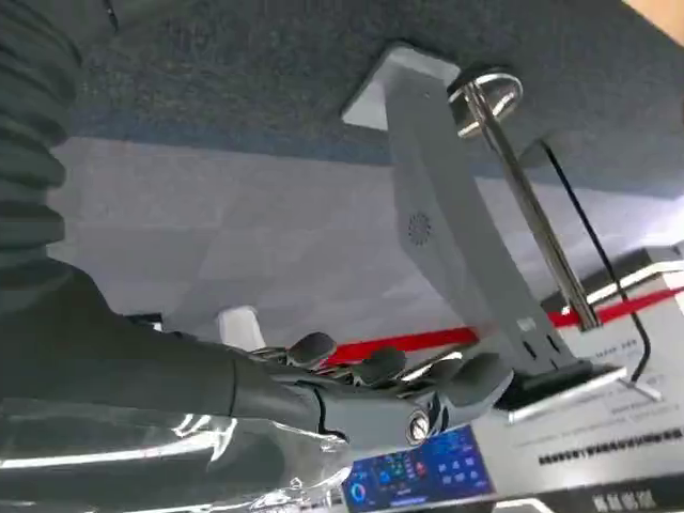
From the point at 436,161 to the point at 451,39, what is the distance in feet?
1.32

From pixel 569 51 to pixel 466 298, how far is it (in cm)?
103.2

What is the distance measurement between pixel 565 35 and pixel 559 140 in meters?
0.69

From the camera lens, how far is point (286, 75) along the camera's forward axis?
1310mm

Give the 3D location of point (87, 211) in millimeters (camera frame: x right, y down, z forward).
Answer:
(-854, -153, 1606)

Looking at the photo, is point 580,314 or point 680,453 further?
point 680,453

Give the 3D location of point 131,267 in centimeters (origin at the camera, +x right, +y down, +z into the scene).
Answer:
(-89.1, 4.8, 202.5)

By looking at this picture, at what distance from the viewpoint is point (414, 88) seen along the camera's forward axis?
135.8 centimetres

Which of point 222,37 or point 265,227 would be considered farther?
point 265,227

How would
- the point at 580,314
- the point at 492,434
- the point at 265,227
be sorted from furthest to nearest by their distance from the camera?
the point at 492,434, the point at 265,227, the point at 580,314

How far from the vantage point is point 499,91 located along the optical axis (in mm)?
1567

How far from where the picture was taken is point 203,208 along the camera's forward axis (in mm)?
1784

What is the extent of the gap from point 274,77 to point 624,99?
5.106 ft

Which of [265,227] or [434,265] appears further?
[265,227]

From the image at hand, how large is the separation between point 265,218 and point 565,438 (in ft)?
15.19

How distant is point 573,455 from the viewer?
15.977 ft

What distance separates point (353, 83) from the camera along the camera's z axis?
141.2 cm

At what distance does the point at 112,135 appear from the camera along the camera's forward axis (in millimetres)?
1342

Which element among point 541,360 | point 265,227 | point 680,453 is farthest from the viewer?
point 680,453

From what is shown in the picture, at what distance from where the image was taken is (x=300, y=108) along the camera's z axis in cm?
144.7

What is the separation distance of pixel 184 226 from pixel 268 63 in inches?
32.77

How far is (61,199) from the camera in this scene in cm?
152.1

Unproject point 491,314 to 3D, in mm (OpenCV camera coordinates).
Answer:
(351, 137, 1066)
